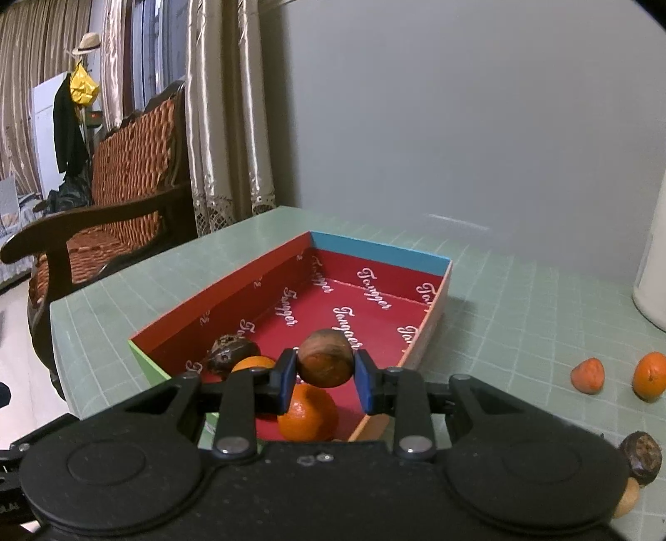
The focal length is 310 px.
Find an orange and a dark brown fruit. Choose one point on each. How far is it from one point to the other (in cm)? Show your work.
Orange: at (311, 419), depth ≈ 15.5 cm
Dark brown fruit: at (324, 363), depth ≈ 12.4 cm
Gap in the image plane ≈ 4.1 cm
Depth gap = 15.5 - 12.4 = 3.1 cm
Straight-line distance = √(gap in the image plane² + depth gap²) = √(4.1² + 3.1²) = 5.1 cm
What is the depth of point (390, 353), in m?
0.255
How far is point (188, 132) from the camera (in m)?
0.633
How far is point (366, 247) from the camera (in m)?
0.328
